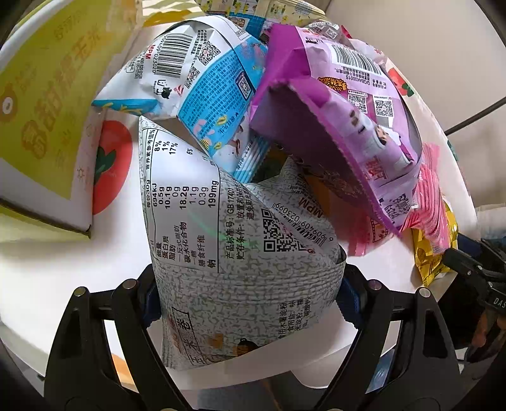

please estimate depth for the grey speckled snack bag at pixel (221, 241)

0.064 m

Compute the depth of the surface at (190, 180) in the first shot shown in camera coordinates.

0.068 m

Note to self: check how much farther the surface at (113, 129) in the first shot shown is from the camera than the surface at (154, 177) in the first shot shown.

0.070 m

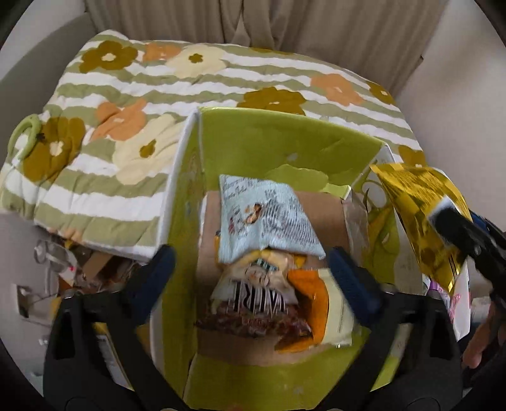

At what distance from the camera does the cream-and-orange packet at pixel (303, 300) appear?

0.208 m

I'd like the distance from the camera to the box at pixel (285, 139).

0.246 m

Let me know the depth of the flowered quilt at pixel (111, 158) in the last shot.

0.518 m

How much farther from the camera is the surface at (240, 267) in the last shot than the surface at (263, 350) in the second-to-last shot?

0.091 m

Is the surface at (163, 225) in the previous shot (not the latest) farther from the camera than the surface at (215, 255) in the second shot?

no

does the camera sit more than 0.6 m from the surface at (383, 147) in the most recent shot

no

